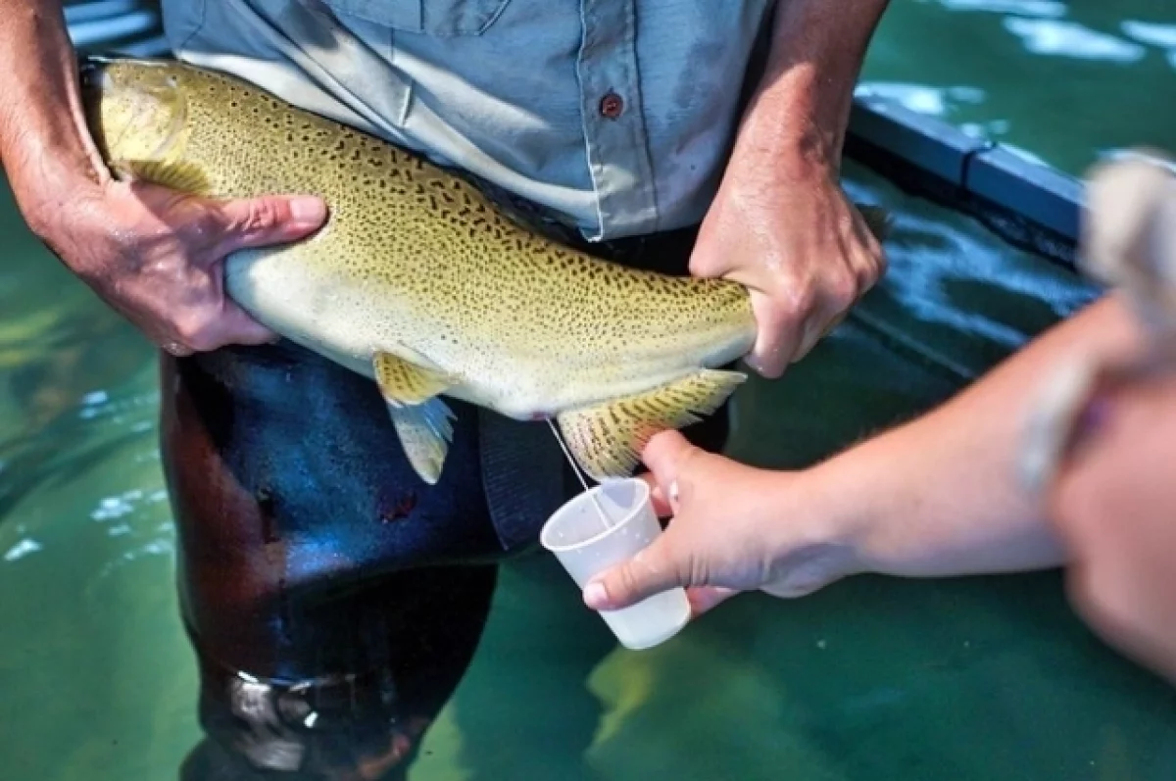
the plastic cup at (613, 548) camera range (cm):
126.3
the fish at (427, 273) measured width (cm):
13.1
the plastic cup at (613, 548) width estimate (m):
0.060
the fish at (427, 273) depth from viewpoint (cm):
134.5
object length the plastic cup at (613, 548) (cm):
10.0
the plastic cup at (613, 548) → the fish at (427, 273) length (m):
0.213
